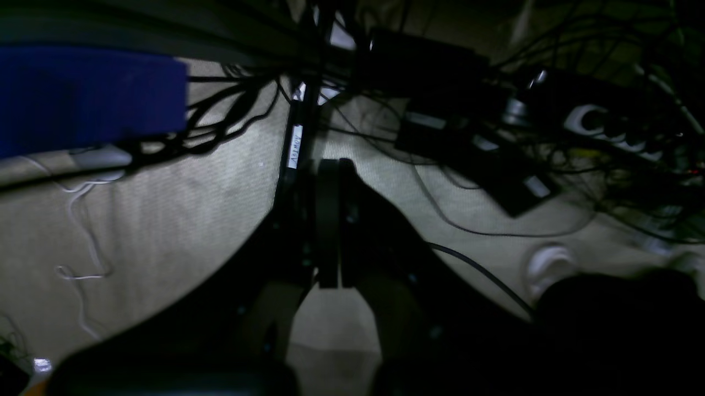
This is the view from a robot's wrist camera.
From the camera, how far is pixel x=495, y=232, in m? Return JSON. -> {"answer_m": 0.384}
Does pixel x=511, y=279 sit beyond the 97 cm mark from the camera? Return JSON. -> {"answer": false}
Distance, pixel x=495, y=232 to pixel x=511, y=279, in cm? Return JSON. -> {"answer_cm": 7.5}
